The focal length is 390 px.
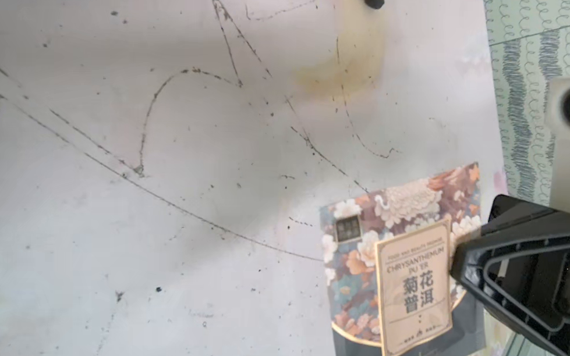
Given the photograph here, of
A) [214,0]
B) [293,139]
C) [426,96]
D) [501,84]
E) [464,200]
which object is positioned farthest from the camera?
[501,84]

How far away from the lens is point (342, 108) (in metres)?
0.291

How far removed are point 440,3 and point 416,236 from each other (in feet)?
1.143

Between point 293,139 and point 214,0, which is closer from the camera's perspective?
point 214,0

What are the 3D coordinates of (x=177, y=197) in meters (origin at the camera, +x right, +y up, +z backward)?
(-0.050, -0.008, -0.207)

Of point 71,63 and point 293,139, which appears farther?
point 293,139

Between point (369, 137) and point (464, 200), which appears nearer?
point (464, 200)

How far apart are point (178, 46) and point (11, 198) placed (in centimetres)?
9.3

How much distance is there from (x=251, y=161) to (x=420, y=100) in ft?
0.703

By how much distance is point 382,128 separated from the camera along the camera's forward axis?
0.325m

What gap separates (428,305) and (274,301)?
0.354ft

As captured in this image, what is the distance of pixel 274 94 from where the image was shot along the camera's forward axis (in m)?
0.248

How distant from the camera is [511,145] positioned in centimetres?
59.7

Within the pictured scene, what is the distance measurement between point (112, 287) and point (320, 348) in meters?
0.142

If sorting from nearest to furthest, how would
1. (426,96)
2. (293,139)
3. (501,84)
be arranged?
(293,139) < (426,96) < (501,84)

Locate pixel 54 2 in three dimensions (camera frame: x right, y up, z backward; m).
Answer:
(-0.089, 0.066, -0.176)

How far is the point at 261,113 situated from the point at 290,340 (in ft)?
0.434

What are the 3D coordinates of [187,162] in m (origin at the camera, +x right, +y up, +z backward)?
(-0.046, 0.008, -0.210)

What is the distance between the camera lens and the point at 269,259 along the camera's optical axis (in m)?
0.242

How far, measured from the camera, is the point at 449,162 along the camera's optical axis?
0.410 metres

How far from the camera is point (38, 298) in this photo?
0.171 meters

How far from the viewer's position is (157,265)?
200mm

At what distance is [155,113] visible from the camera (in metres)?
0.201
